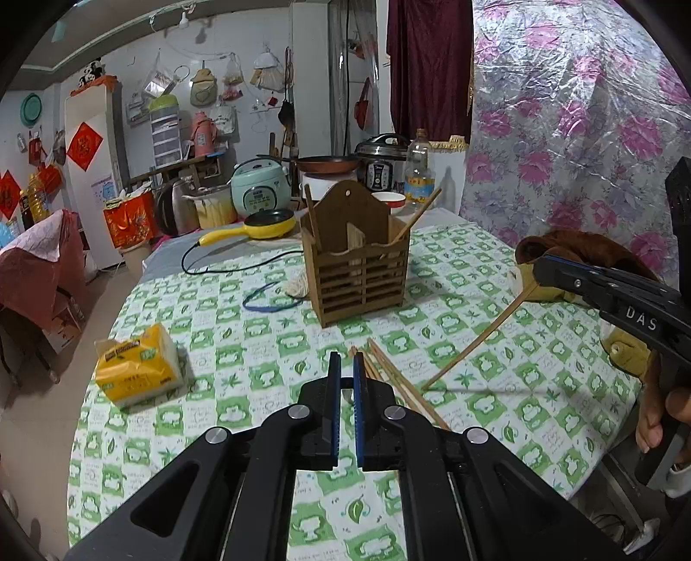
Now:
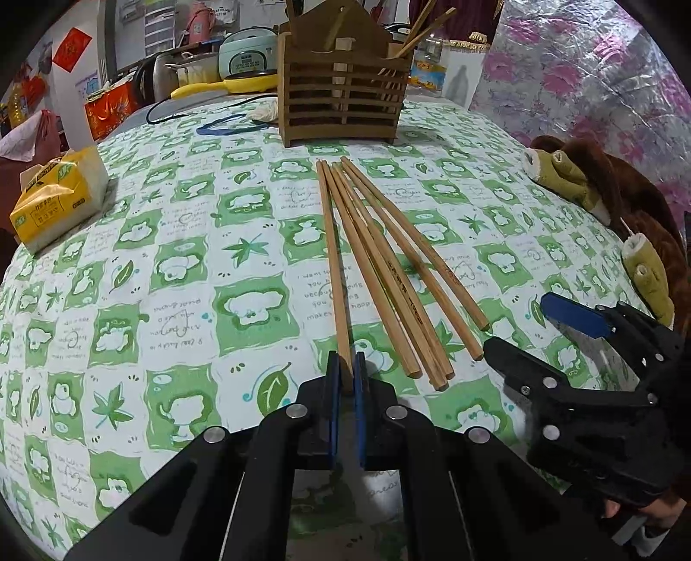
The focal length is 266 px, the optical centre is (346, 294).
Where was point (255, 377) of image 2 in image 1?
[346, 504]
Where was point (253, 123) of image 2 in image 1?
[288, 297]
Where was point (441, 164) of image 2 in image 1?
[440, 322]
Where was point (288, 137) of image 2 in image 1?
[324, 321]
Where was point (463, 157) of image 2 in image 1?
[457, 303]
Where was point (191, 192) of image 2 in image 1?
[264, 381]
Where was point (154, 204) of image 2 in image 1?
[238, 390]
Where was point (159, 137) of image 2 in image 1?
[205, 300]
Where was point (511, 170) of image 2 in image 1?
[498, 298]
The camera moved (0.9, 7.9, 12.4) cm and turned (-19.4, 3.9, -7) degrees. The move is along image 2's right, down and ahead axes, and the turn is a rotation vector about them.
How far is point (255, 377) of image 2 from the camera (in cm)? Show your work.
In image 1: (346, 504)
Lens distortion: too large to triangulate
Estimated depth ≈ 11.7 cm
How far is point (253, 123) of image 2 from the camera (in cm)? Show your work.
In image 1: (288, 297)
Lens distortion: too large to triangulate
Estimated depth ≈ 29.9 cm
